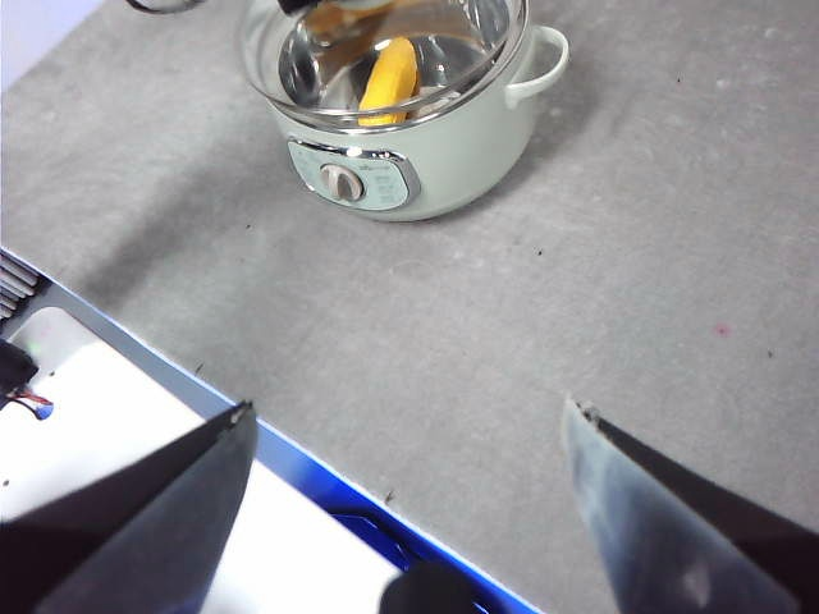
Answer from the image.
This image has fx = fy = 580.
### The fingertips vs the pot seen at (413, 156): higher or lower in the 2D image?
Lower

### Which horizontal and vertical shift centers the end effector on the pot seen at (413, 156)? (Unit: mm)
Left by 5 mm, up by 16 mm

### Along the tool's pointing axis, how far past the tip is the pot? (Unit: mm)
~369 mm

